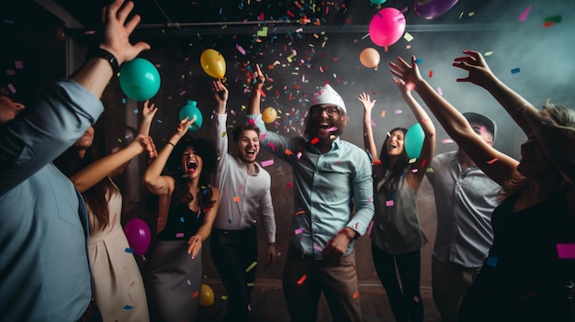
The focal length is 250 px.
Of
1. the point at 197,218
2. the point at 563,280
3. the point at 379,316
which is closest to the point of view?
the point at 563,280

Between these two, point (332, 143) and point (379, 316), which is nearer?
point (332, 143)

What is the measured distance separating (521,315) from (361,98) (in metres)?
2.06

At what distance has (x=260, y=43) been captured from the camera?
3.42 meters

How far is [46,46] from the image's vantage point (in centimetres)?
246

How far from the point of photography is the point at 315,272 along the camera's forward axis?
1.93 metres

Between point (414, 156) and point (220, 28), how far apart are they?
8.36ft

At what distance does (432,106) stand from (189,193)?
1965mm

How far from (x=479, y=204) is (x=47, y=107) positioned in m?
2.58

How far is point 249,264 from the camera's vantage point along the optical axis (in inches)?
92.7

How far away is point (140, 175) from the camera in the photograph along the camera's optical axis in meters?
3.51

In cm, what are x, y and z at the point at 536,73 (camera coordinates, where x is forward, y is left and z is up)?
(293, -293, 102)

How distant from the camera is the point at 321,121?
2176mm

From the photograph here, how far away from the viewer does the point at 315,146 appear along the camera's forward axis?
214 centimetres

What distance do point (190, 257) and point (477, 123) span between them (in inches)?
110

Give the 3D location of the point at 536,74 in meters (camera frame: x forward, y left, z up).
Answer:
(2.93, -2.94, 1.02)

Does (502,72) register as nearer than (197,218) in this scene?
No

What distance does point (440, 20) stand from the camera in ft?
10.2

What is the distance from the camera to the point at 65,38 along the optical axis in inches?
108

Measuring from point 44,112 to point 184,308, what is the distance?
1.96m

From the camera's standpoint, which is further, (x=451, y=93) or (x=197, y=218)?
(x=451, y=93)

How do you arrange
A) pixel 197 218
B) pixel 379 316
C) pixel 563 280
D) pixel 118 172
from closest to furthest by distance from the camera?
pixel 563 280 → pixel 118 172 → pixel 197 218 → pixel 379 316

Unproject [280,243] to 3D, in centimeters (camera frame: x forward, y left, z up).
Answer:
(346, 10, -115)
